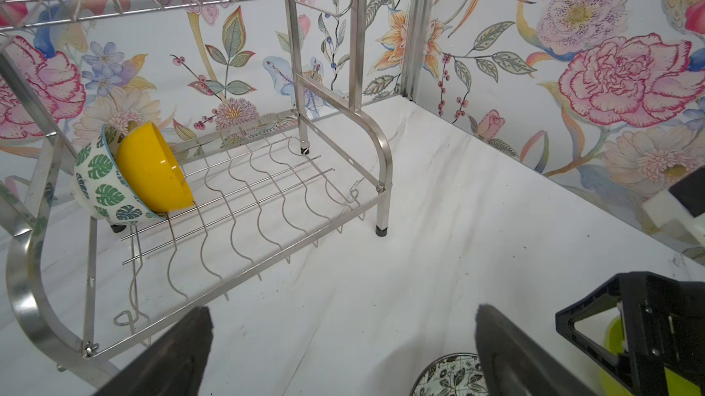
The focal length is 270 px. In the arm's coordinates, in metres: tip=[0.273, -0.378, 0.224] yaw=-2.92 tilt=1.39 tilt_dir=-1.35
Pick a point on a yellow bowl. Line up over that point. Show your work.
Yellow bowl: pixel (151, 166)
Spot straight below the gripper: below the image
Error right in the image ≈ -0.204 m
Error up in the image ≈ 0.196 m
Image right, in the arm's axes = (cos(yaw), sin(yaw)) = (cos(-2.92), sin(-2.92)) = (-0.976, -0.220)
Image up, in the arm's axes = (-sin(yaw), cos(yaw)) = (0.220, -0.976)
Move = error right · image right + error up · image up = -0.204 · (-0.976, -0.220) + 0.196 · (0.220, -0.976) = (0.242, -0.146) m
Target = tip + move = (0.273, -0.378) + (0.242, -0.146) = (0.515, -0.524) m
Distance to move = √(0.242² + (-0.146)²) = 0.283 m
Lined up before the move (within 0.02 m)? 0.283 ≥ 0.02, so no
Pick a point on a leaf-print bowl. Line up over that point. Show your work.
Leaf-print bowl: pixel (99, 183)
Spot straight below the gripper: below the image
Error right in the image ≈ -0.241 m
Error up in the image ≈ 0.168 m
Image right, in the arm's axes = (cos(yaw), sin(yaw)) = (cos(-2.92), sin(-2.92)) = (-0.976, -0.220)
Image up, in the arm's axes = (-sin(yaw), cos(yaw)) = (0.220, -0.976)
Move = error right · image right + error up · image up = -0.241 · (-0.976, -0.220) + 0.168 · (0.220, -0.976) = (0.272, -0.111) m
Target = tip + move = (0.273, -0.378) + (0.272, -0.111) = (0.545, -0.489) m
Distance to move = √(0.272² + (-0.111)²) = 0.294 m
Lined up before the move (within 0.02 m)? 0.294 ≥ 0.02, so no
